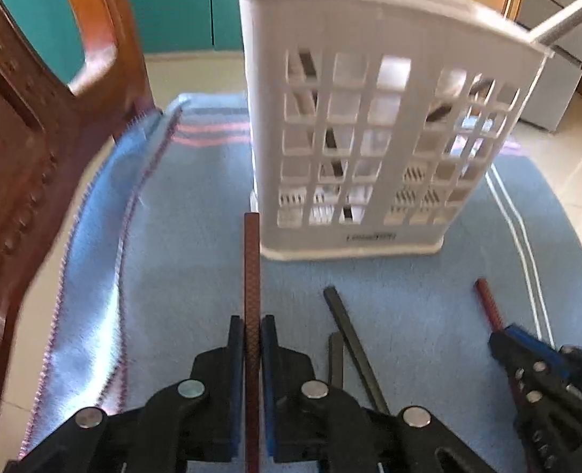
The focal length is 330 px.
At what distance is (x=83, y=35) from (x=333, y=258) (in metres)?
0.222

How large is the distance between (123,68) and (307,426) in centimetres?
23.6

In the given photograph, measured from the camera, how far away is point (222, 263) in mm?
198

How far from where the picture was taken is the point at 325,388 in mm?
78

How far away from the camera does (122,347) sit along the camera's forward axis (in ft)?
0.500

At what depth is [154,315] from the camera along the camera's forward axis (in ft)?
0.552

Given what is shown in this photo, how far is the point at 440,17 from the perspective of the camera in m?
0.082

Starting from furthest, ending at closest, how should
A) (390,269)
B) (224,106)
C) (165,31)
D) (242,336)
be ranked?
1. (165,31)
2. (224,106)
3. (390,269)
4. (242,336)

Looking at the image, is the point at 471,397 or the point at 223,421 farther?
the point at 471,397

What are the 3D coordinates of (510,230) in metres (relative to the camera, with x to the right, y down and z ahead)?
(0.183, -0.007, 0.229)

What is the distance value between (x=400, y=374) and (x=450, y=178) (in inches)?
4.26

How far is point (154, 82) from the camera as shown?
45.54 inches

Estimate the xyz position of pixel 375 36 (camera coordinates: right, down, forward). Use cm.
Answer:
(2.9, -6.3, 8.9)

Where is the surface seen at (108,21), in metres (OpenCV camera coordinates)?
(-0.115, -0.146, 0.159)

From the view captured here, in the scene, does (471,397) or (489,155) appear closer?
(489,155)

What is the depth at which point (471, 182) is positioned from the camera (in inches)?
5.96

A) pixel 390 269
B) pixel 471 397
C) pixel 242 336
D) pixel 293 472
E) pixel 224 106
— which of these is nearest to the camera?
pixel 242 336

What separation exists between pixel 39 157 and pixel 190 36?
1.415 metres

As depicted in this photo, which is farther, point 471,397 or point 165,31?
point 165,31

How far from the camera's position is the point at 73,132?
0.142m

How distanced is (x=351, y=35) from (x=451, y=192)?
0.103 m

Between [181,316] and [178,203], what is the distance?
81 millimetres

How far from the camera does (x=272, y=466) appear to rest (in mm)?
132
